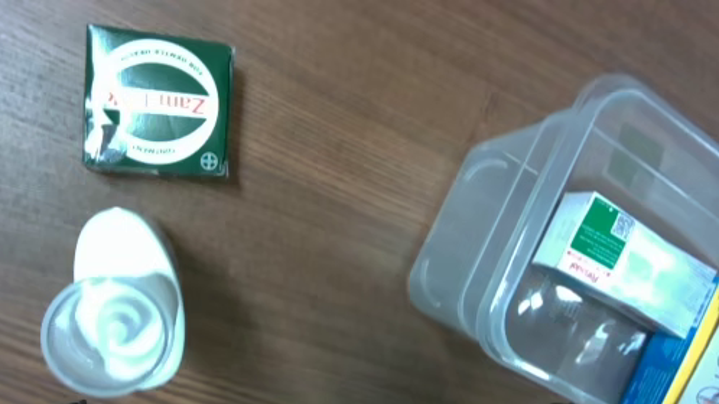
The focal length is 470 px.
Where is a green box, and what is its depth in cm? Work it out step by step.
Location: (159, 85)
Edges: (85, 98), (229, 105)
Size in pixels = √((229 − 85)² + (105 − 98)²) = 144 px
Real size ≈ 6.3 cm
Distance from the camera = focal length × real size / size in pixels = 470 × 6.3 / 144 = 20.6 cm
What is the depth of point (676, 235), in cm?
29.4
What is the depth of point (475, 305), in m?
0.193
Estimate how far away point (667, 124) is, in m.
0.205
